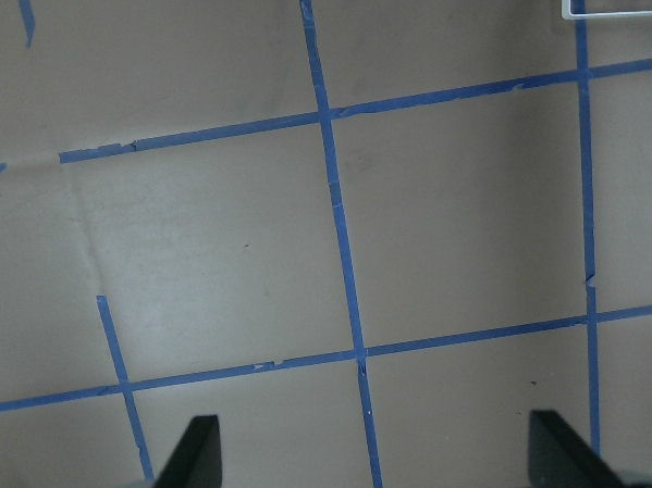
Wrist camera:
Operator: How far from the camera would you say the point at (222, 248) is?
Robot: 49.6 cm
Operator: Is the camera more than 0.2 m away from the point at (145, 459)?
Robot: yes
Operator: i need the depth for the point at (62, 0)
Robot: 44.4 cm
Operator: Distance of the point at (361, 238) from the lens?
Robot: 49.2 cm
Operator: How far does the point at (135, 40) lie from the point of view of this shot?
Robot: 45.1 cm
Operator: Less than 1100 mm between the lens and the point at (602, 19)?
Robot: yes
